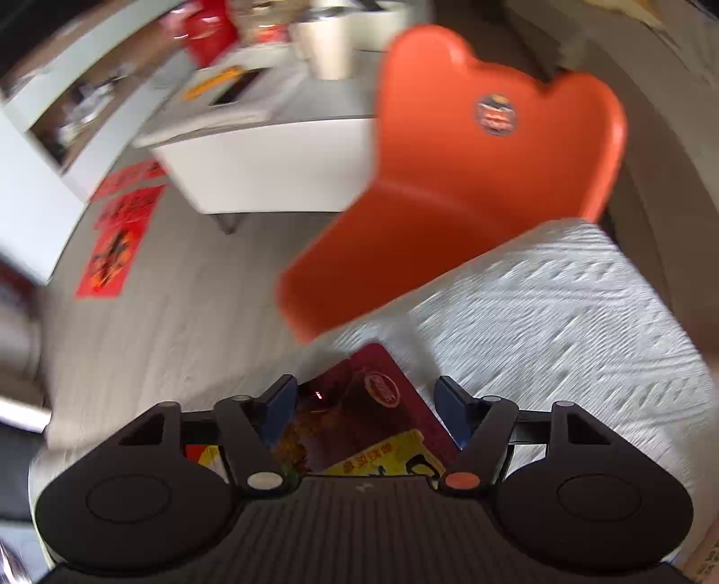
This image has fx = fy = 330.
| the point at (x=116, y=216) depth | 1.098 meters |
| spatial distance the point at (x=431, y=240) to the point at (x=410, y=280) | 0.068 meters |
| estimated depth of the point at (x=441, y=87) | 0.338 meters |
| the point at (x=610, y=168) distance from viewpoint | 0.260 meters |
